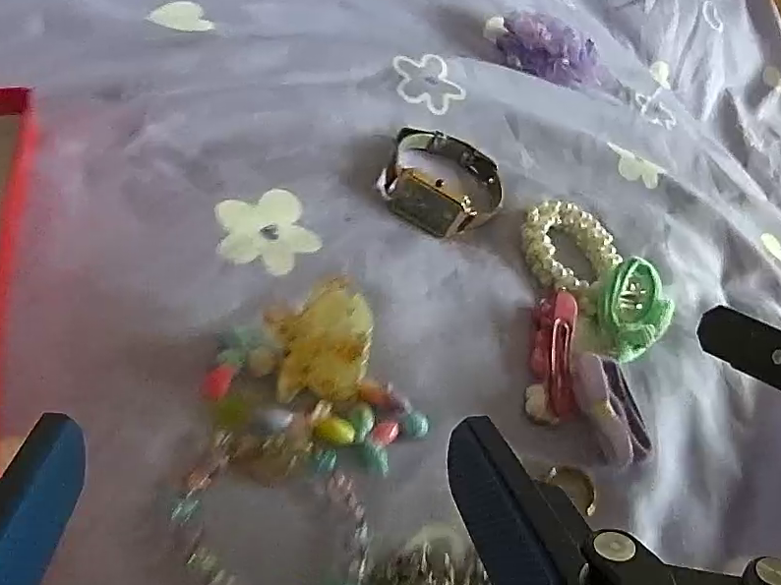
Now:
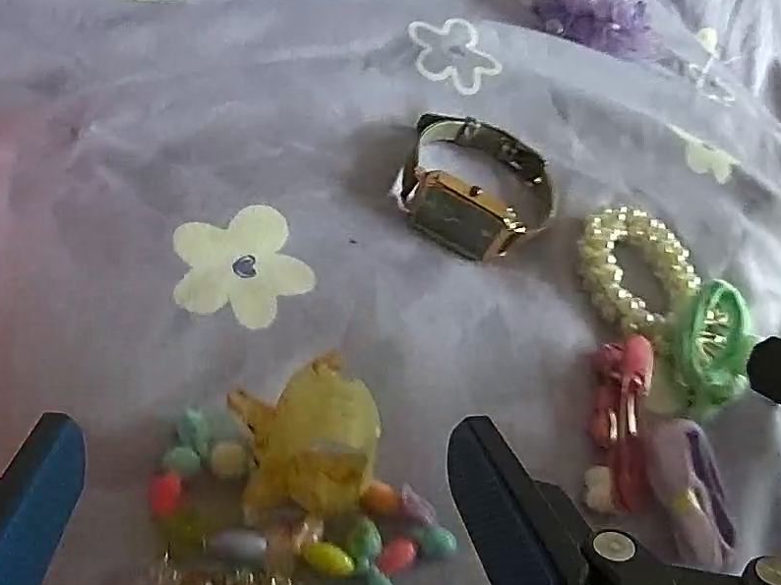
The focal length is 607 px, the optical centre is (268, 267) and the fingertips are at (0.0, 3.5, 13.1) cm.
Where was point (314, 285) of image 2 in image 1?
[320, 247]
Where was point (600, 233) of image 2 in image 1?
[538, 220]
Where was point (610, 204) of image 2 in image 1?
[548, 199]
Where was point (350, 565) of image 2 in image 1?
[352, 437]
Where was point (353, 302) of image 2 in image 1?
[350, 260]
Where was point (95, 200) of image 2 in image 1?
[155, 182]
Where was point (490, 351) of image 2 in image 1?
[451, 300]
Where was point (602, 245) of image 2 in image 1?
[539, 228]
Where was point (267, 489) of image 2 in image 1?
[291, 381]
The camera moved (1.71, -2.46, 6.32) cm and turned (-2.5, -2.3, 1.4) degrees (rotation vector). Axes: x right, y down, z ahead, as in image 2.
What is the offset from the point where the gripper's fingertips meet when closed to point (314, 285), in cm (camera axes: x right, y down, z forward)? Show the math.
Match in image 1: (320, 247)
Lens distortion: small
Corrected for the turn = (320, 247) rotated by (2.5, 2.3, -1.4) degrees = (344, 219)
Shift in y = 219 - 285 = -66 px
Pixels from centre = 219 - 267 = -48 px
Depth = (focal length * move down - pixels from centre * move ahead) / shift = (607 * (-2.46) - (-48) * 6.32) / (-66) = (-1493.22 - (-303.36)) / (-66) = -1189.86 / (-66) = 18.0 cm
Right of the camera = (x - centre x) * depth / focal length = (314 - 268) * 18.0 / 607 = 1.4 cm
Down from the camera = (y - centre y) * depth / focal length = (285 - 267) * 18.0 / 607 = 0.5 cm
From the fingertips = (right, down, depth) - fingertips = (1.4, 0.5, 18.0) - (0.0, 3.5, 13.1) = (1.4, -3.0, 4.9) cm
Is that point where the fingertips would close? no
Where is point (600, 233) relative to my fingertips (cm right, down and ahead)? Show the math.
Match in image 1: (538, 220)
Lens distortion: large, but it has little effect on this depth
Corrected for the turn = (538, 220) rotated by (2.5, 2.3, -1.4) degrees = (567, 185)
Shift in y = 185 - 233 = -48 px
Pixels from centre = 185 - 267 = -82 px
Depth = (focal length * move down - pixels from centre * move ahead) / shift = (607 * (-2.46) - (-82) * 6.32) / (-48) = (-1493.22 - (-518.24)) / (-48) = -974.98 / (-48) = 20.3 cm
Right of the camera: about 12.5 cm
Down from the camera: about -1.3 cm
From the fingertips = (right, down, depth) - fingertips = (12.5, -1.3, 20.3) - (0.0, 3.5, 13.1) = (12.5, -4.8, 7.2) cm
Is that point where the fingertips would close? no
